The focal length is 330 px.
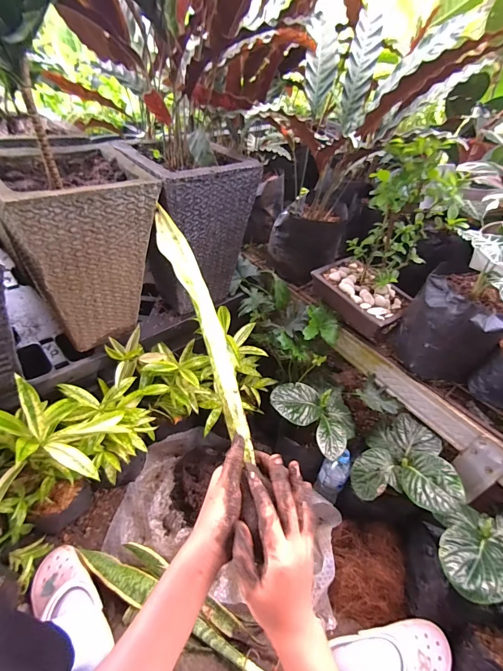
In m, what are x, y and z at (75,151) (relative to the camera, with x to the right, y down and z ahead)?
(-0.338, -0.353, 0.645)

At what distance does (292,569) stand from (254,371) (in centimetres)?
61.0

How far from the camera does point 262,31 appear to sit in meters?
0.585

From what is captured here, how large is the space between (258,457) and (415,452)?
50.4 centimetres

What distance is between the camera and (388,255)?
796mm

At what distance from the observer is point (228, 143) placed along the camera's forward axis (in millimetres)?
1040

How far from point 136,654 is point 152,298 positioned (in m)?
0.733

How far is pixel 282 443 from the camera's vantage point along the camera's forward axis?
2.811 feet

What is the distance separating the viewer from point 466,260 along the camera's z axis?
2.839 feet

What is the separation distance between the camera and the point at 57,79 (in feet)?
2.322

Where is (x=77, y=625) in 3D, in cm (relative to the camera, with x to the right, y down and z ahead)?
(-32.7, 54.4, 62.8)

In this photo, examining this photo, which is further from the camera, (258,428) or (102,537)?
(258,428)

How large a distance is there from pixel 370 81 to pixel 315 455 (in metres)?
0.894

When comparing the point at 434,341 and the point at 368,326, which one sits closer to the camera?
the point at 434,341

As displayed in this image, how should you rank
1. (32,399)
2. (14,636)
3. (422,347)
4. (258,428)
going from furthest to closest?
(258,428) > (422,347) > (32,399) > (14,636)

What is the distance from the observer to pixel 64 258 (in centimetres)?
56.0

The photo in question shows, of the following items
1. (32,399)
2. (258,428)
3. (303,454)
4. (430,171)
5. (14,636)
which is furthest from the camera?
(258,428)

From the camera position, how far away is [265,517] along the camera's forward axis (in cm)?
34.1

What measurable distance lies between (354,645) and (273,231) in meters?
0.946

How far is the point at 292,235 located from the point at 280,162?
310mm

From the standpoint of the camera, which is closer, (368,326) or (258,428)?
(368,326)

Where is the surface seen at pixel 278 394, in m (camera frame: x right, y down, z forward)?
(0.067, 0.146, 0.827)

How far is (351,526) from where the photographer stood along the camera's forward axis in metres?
0.803
